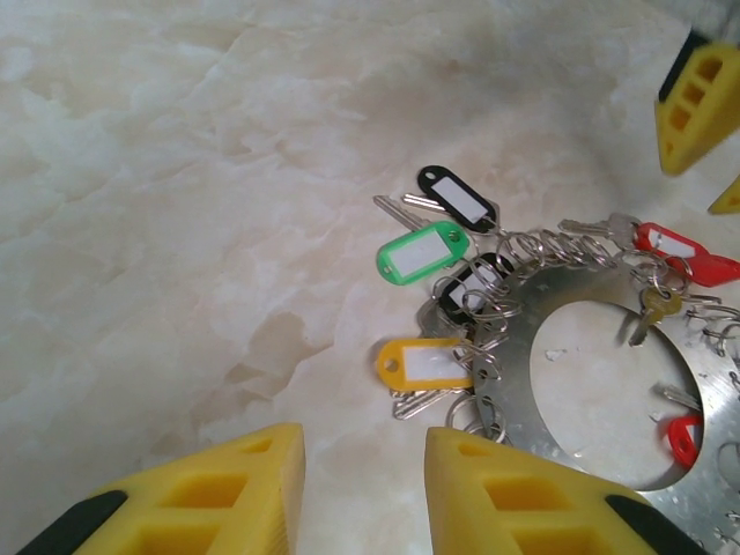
1. Across the image, toward the yellow tag at (424, 362), which way does the red tag at (688, 252) need to go? Left or right?
left
2. To place the yellow tag at (424, 362) at the keys, would a person move it down or up in the picture?
up
3. Advancing 30 centimetres: do the gripper fingertips stop short of the red tag at (688, 252)? (yes/no)
no
4. Moving the red tag at (688, 252) horizontally to reach the black tag at (457, 197): right or left?
left
5. Reply with right or left: which side of the red tag at (688, 252) is the green tag at (422, 252) on in the image?
left
6. in this photo, which way does the keys have to slide to end up at the red tag at (688, 252): right or left?
right
